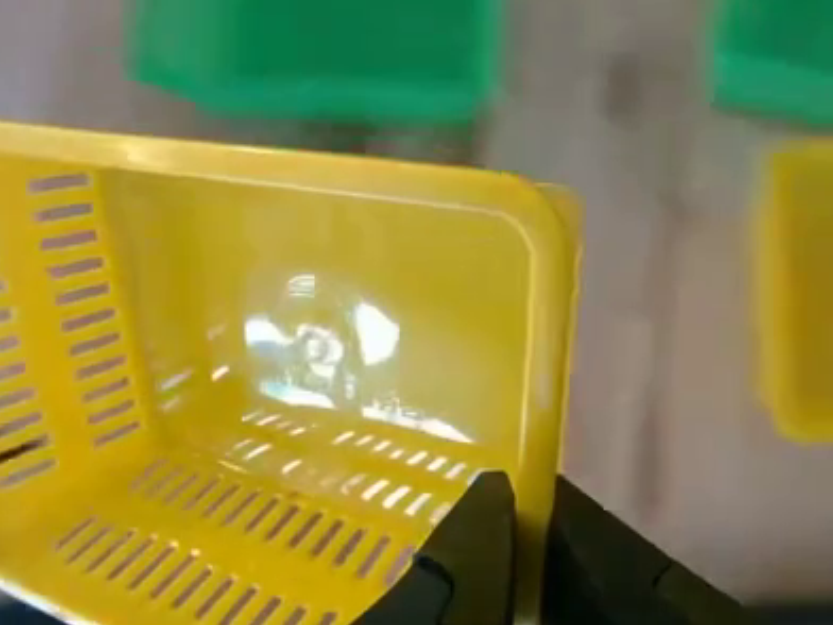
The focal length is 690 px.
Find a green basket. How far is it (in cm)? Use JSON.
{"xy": [309, 60], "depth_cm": 33.7}
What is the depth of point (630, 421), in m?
0.323
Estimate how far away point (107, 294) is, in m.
0.182
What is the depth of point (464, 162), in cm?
33.1
